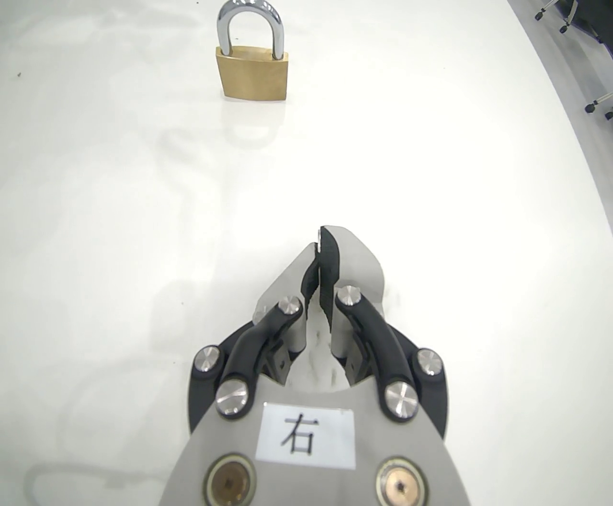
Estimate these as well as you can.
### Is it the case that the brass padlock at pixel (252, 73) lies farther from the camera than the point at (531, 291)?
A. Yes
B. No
B

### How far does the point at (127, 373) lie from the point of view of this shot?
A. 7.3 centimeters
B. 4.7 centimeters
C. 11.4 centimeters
C

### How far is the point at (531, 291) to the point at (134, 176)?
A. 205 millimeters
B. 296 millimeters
B

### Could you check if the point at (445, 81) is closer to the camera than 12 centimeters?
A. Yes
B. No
B

